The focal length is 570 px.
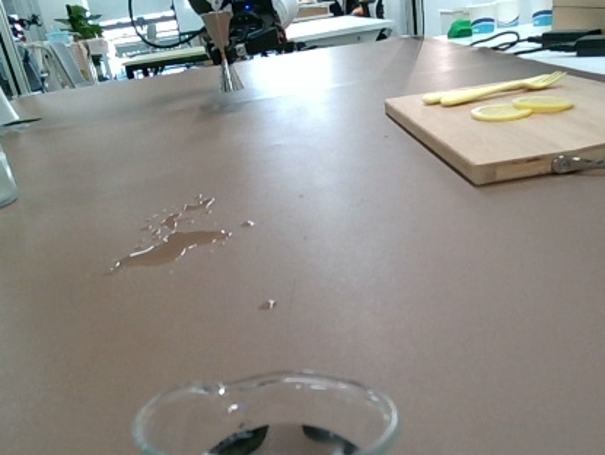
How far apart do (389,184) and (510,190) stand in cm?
9.8

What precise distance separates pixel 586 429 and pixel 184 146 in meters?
0.602

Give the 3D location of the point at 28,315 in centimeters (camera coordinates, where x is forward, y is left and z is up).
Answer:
(33.3, 16.0, -5.2)

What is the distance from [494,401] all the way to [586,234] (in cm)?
16.5

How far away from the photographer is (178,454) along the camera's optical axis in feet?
0.562

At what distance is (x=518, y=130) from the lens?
49.2cm

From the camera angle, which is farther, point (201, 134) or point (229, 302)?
point (201, 134)

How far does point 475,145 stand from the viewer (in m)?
0.468

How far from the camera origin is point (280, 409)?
0.188m

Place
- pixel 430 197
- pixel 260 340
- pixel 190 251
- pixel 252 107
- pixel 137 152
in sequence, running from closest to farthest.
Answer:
pixel 260 340 < pixel 190 251 < pixel 430 197 < pixel 137 152 < pixel 252 107

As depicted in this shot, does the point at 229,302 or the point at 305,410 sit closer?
the point at 305,410

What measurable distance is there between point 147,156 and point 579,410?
23.12 inches

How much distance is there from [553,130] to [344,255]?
0.823 ft

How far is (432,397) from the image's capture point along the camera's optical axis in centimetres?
21.3

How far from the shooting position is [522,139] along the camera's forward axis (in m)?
0.467

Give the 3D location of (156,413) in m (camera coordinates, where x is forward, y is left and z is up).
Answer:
(0.197, 0.051, -0.065)

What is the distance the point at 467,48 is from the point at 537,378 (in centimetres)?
116.1

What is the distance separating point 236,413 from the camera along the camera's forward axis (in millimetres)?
190

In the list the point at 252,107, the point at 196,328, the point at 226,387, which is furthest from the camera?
the point at 252,107

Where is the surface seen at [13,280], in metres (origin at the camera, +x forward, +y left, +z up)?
(0.388, 0.195, -0.036)

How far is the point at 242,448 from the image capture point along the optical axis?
142mm

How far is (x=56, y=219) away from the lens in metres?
0.504

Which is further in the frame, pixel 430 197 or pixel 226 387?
pixel 430 197
